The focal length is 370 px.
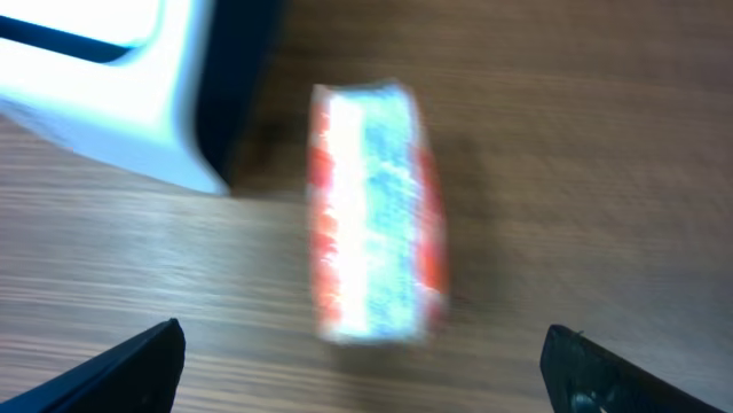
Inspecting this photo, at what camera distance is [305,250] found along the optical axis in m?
0.158

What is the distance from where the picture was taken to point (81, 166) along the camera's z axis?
0.173 metres

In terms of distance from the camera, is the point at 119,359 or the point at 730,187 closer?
the point at 119,359

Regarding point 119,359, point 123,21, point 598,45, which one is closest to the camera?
point 119,359

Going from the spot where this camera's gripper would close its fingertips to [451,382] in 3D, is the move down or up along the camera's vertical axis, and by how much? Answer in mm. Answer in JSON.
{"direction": "down", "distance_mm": 34}

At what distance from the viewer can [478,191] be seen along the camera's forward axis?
15.7 centimetres

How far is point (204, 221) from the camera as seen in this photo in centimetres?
16.4

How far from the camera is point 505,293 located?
14.8 cm

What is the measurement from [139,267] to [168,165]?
0.053m

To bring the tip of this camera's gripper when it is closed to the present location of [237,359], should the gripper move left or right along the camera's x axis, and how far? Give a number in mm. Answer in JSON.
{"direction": "left", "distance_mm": 51}

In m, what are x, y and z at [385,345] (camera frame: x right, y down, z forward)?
(0.009, 0.056, 0.148)

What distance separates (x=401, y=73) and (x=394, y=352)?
0.396ft

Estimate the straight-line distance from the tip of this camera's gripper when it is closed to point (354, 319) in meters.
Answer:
0.013

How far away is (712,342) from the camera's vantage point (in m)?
0.139

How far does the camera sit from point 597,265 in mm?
148

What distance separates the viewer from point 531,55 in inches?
6.55

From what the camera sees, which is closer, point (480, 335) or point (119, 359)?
point (119, 359)

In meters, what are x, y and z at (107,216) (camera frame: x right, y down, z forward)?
(-0.117, 0.005, 0.168)

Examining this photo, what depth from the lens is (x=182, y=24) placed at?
0.347ft

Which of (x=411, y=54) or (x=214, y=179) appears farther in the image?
(x=411, y=54)

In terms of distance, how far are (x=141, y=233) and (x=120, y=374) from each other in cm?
11.0

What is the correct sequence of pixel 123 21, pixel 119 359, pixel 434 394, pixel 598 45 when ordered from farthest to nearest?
pixel 598 45
pixel 434 394
pixel 123 21
pixel 119 359

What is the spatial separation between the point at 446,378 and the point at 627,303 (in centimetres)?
7.7

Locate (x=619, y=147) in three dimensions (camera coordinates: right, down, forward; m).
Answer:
(0.108, -0.024, 0.156)

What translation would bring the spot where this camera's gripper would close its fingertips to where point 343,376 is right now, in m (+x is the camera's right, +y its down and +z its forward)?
(-0.008, 0.033, 0.053)

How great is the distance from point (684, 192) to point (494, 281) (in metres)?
0.086

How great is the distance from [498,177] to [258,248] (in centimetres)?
10.7
